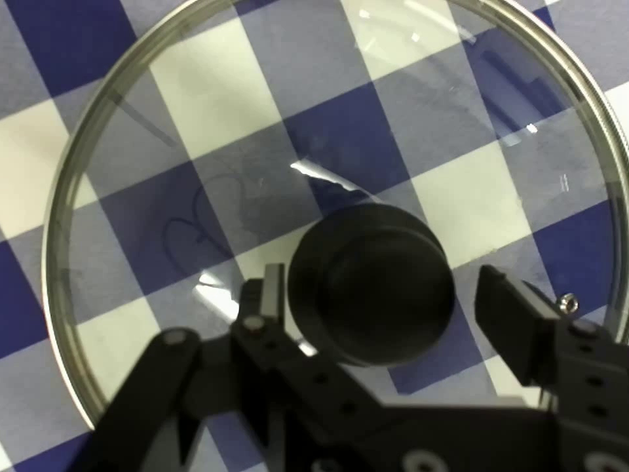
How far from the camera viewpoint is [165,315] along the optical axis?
20.2 cm

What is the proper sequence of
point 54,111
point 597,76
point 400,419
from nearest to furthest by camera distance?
point 400,419, point 54,111, point 597,76

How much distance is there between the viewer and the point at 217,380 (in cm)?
11.1

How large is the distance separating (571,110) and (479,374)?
0.123 m

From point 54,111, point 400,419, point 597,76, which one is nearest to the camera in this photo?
point 400,419

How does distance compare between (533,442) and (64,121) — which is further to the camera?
(64,121)

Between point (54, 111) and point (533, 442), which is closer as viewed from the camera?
point (533, 442)

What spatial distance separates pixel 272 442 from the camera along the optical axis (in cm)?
10.6

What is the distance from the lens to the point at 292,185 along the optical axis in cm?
20.2

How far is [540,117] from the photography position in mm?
212

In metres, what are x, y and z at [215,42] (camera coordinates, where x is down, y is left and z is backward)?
(-0.078, 0.040, -0.191)

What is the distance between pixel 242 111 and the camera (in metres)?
0.196

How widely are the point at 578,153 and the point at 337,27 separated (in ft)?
0.389

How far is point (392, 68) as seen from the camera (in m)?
0.201

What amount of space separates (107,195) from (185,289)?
0.050 m

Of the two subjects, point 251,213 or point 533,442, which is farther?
point 251,213

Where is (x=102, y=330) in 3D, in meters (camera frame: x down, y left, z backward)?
(0.040, 0.090, -0.200)

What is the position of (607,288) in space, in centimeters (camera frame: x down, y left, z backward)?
(2.4, -13.2, -22.4)

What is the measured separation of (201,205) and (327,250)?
0.212ft

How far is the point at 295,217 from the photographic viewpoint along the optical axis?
20.4cm

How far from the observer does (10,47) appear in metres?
0.186

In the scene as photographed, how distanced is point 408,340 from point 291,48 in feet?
0.403
